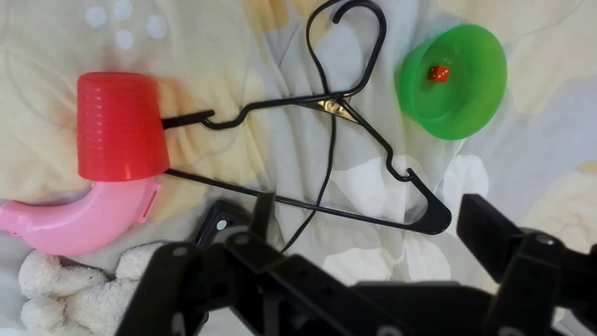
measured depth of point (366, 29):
35.1 cm
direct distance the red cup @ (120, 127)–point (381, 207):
30.1 cm
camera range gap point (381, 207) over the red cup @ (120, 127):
14.8 cm
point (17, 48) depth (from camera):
28.7 cm
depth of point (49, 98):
30.7 cm
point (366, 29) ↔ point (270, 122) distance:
13.7 cm
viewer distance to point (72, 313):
36.0 cm
